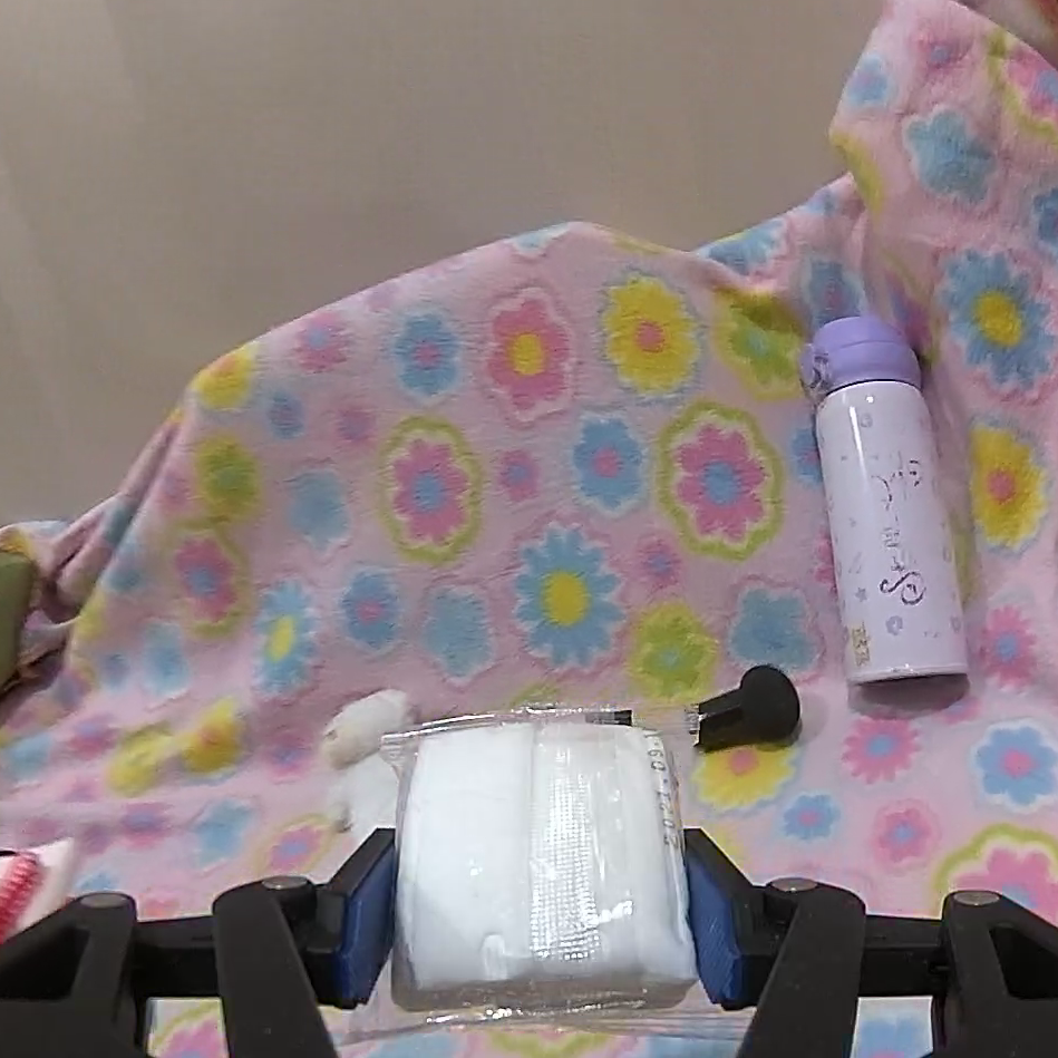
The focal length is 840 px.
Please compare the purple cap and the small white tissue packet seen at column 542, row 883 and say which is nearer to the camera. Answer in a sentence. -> Between the purple cap and the small white tissue packet seen at column 542, row 883, the one closer to the camera is the small white tissue packet.
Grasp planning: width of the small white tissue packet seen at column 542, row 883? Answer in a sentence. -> The real width of the small white tissue packet seen at column 542, row 883 is roughly 44 millimeters.
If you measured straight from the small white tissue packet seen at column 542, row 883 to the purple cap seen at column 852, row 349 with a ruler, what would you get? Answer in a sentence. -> The Euclidean distance from the small white tissue packet seen at column 542, row 883 to the purple cap seen at column 852, row 349 measures 361 millimeters.
